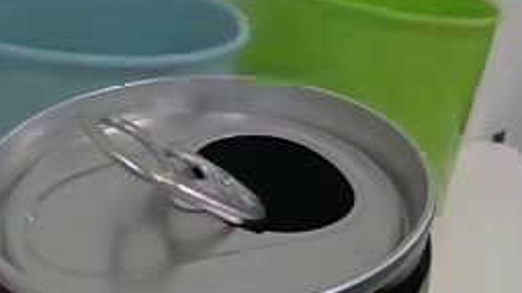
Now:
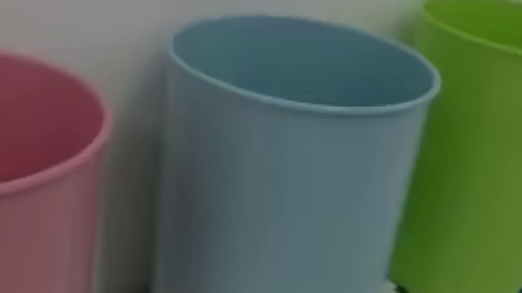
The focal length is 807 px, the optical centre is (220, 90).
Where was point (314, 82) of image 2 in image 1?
[102, 47]
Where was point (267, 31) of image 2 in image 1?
out of view
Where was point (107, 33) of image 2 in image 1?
out of view
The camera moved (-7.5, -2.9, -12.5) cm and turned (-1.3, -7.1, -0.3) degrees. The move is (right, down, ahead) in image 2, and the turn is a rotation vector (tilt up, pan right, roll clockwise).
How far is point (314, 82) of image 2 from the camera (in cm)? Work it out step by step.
Match in image 1: (102, 47)
Lens distortion: small
Corrected for the turn = (102, 47) rotated by (1.3, 7.1, 0.3) degrees = (203, 29)
Parallax in x = 203 - 314 = -111 px
Pixels from centre = 203 - 220 = -17 px
Depth = (focal length * move right - pixels from centre * move ahead) / parallax = (807 * (-7.5) - (-17) * (-12.5)) / (-111) = (-6052.5 - 212.5) / (-111) = -6265 / (-111) = 56.4 cm
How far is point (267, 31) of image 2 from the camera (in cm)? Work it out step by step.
Match in image 1: out of view, so can't triangulate
Depth ~ 55.8 cm
